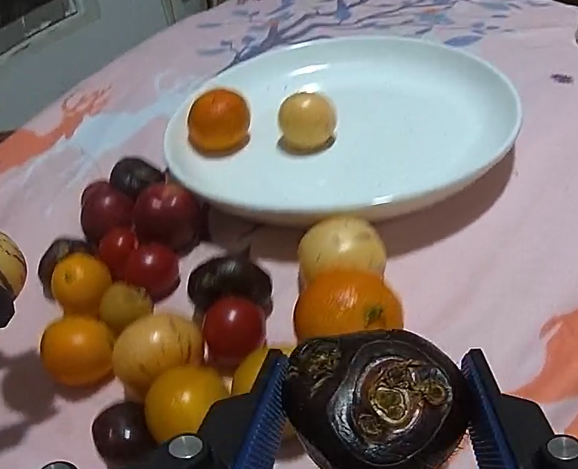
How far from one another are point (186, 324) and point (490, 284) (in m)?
0.146

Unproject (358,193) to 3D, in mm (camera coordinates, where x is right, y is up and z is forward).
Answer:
(42, 25, 275)

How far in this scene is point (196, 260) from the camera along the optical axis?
26.6cm

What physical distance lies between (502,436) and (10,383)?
9.84 inches

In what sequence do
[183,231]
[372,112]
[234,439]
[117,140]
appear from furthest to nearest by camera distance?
[117,140] → [372,112] → [183,231] → [234,439]

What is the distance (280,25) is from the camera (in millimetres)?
584

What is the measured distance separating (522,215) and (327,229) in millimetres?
121

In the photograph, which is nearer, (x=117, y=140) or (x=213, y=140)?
(x=213, y=140)

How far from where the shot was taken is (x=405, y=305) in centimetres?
21.4

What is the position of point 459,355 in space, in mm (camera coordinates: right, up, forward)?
(73, -53, 183)

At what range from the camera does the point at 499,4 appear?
55.5cm

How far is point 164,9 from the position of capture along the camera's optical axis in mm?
1539

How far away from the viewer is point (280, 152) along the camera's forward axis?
32.6 cm

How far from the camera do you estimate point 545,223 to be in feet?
0.766

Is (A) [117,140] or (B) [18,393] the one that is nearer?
(B) [18,393]

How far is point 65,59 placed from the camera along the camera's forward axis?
129.7cm

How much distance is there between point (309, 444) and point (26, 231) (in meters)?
0.313

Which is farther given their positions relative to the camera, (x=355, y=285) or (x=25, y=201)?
(x=25, y=201)

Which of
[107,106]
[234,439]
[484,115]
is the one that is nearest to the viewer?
[234,439]

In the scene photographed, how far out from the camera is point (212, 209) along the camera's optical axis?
297mm

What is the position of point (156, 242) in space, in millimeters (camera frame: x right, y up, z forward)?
(-78, -4, 259)

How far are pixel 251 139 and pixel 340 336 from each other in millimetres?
258
